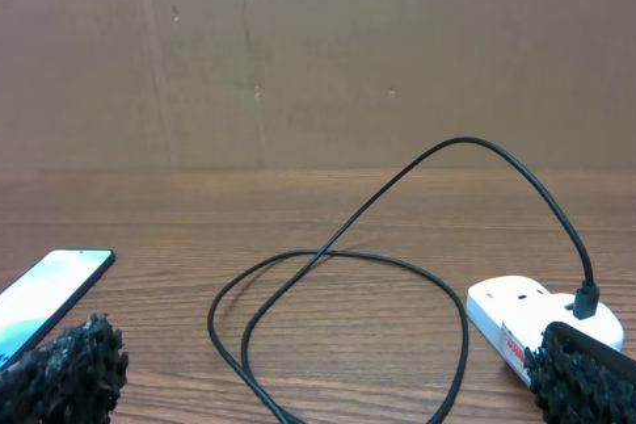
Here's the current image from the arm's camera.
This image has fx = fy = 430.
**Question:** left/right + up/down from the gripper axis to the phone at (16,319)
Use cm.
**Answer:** left by 27.4 / down by 18.3

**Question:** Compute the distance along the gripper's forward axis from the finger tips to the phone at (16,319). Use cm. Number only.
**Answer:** 20.7

